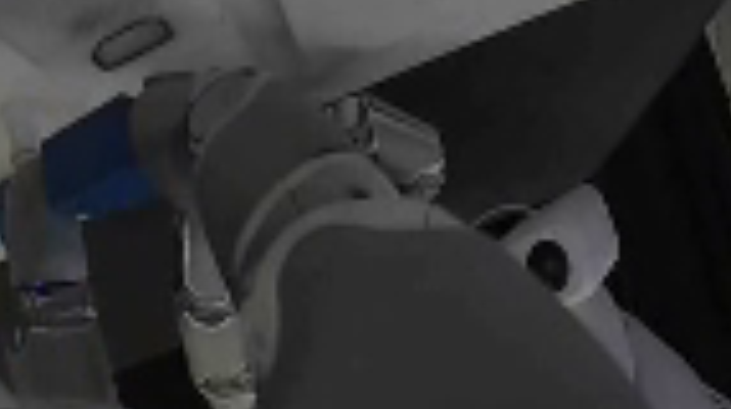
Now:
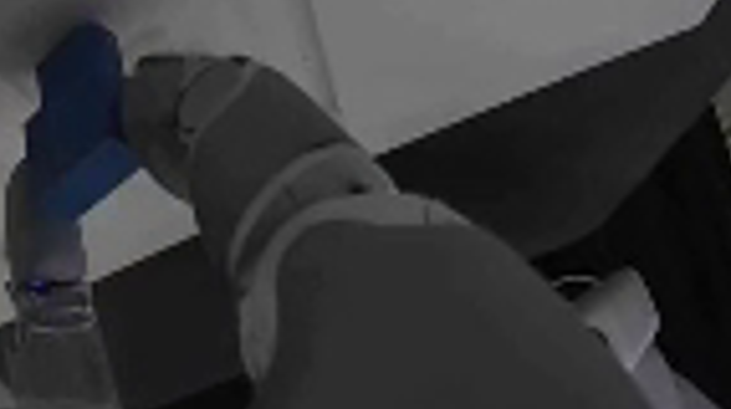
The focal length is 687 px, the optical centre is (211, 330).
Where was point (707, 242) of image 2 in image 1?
[708, 201]
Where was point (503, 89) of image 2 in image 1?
[463, 28]
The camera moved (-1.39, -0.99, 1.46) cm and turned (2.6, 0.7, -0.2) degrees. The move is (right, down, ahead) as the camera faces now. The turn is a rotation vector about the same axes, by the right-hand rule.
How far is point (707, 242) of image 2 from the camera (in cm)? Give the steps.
Same point in image 1: (708, 201)
Lens distortion: too large to triangulate
Depth by eye ≈ 128.5 cm
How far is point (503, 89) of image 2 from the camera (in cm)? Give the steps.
Same point in image 1: (463, 28)
Lens distortion: too large to triangulate
Depth by eye ≈ 23.9 cm
